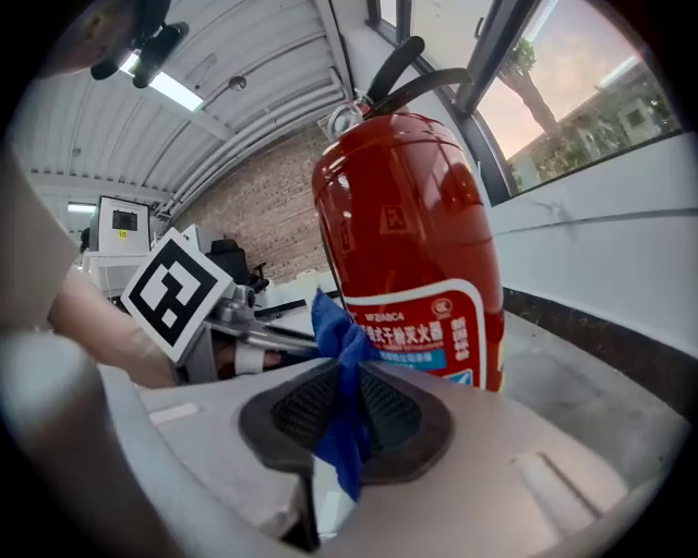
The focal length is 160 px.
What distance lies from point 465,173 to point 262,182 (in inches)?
109.26

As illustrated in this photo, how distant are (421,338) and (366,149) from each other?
10.7cm

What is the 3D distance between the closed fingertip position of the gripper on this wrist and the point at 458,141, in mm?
1183

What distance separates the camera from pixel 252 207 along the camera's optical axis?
214.3 centimetres

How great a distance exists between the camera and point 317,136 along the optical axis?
1842 millimetres

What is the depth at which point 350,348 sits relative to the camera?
0.102 metres

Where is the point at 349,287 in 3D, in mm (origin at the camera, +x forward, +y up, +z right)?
(103, -5, 0)

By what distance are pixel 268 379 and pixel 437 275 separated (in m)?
0.098

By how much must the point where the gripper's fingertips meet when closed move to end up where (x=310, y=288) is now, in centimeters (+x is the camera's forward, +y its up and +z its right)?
(164.6, -4.4, -42.4)

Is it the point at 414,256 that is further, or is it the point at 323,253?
the point at 323,253

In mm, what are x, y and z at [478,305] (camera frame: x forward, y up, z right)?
(75, -14, 69)

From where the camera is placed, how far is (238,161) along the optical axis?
80.71 inches

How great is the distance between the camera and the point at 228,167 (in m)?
2.059

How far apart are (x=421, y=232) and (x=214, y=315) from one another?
0.450 feet

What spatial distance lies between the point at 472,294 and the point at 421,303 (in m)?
0.029

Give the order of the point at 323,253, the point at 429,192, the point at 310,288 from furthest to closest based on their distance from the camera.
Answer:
the point at 323,253
the point at 310,288
the point at 429,192

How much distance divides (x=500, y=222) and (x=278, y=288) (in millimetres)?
2348

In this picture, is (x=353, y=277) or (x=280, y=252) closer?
(x=353, y=277)

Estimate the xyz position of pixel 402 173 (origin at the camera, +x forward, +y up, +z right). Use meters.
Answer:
(0.073, 0.053, 0.027)

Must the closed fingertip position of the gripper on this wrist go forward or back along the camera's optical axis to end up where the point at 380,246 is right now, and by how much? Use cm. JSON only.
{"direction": "back", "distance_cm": 2.2}

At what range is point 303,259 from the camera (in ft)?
6.939

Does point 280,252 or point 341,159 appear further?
point 280,252

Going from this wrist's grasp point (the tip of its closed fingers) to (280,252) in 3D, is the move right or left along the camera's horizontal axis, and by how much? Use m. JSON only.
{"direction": "left", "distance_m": 0.949}

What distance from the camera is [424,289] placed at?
79mm

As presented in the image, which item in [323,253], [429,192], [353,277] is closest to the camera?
[429,192]

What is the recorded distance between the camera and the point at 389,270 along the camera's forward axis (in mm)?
85

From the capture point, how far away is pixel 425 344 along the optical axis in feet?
0.269
